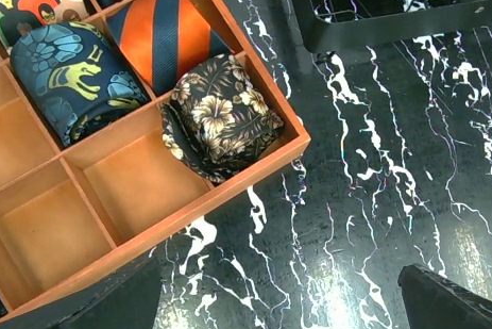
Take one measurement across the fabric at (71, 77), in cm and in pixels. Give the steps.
Actual span ~ 6.7 cm
Opposite edges: (35, 102), (112, 51)
Span in pixels = sqrt((112 - 35)**2 + (102 - 51)**2) = 92 px
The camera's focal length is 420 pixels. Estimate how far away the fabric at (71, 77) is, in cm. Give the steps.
Depth = focal length * actual span / span in pixels = 420 * 6.7 / 92 = 30.6 cm
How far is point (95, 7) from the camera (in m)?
0.326
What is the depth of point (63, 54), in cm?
28.9
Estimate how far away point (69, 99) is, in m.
0.286
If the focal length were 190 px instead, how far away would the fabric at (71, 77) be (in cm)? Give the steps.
Depth = focal length * actual span / span in pixels = 190 * 6.7 / 92 = 13.8 cm
